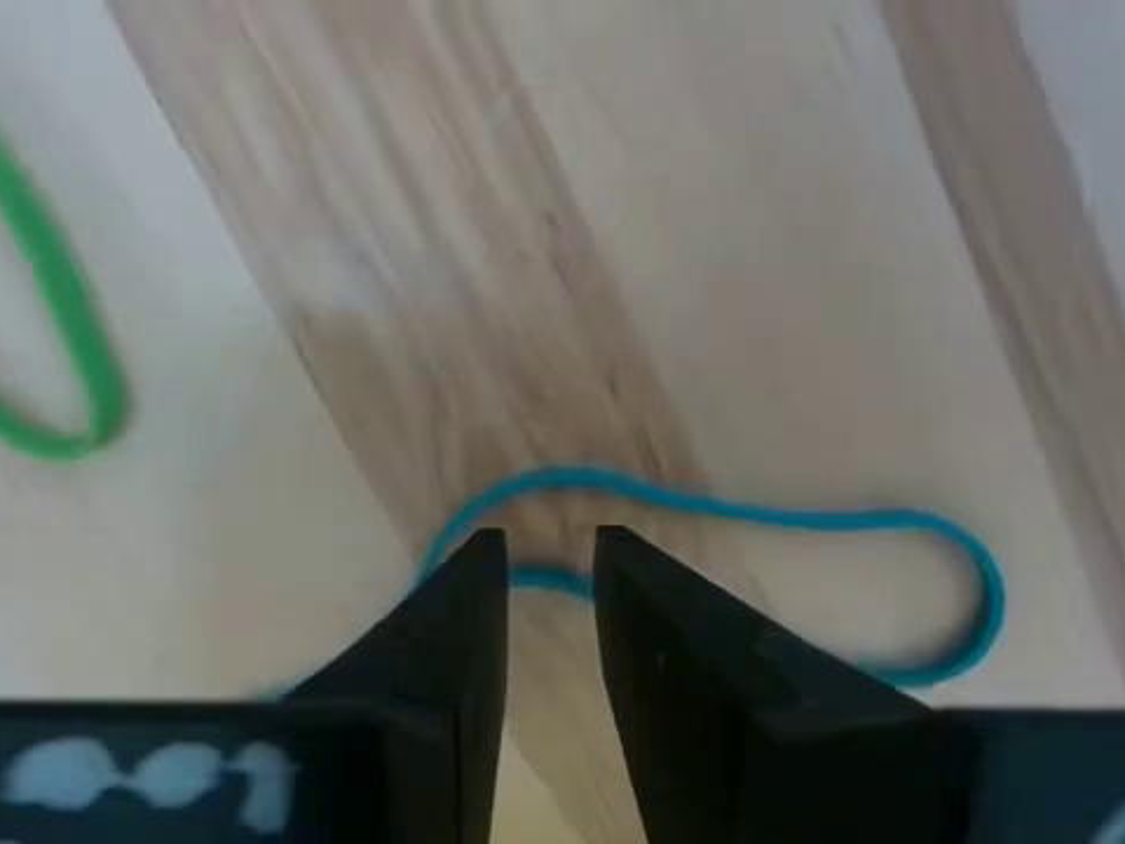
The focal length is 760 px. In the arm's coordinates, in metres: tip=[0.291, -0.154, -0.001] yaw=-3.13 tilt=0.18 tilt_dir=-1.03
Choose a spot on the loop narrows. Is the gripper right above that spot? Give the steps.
Loop narrows: pixel (540, 582)
Where the gripper would land: (558, 545)
Offset right in the image ~ -0.003 m
Offset up in the image ~ -0.006 m
Image right, in the arm's axes = (cos(yaw), sin(yaw)) = (cos(-3.13), sin(-3.13)) = (-1.000, -0.012)
Image up, in the arm's axes = (-sin(yaw), cos(yaw)) = (0.012, -1.000)
Move = offset right * image right + offset up * image up = -0.003 * (-1.000, -0.012) + (-0.006) * (0.012, -1.000) = (0.003, 0.006) m
New position = tip + move = (0.291, -0.154) + (0.003, 0.006) = (0.294, -0.148) m
Distance to move = sqrt(0.003**2 + 0.006**2) = 0.007 m
Lined up (within 0.02 m)? 0.007 < 0.02, so yes
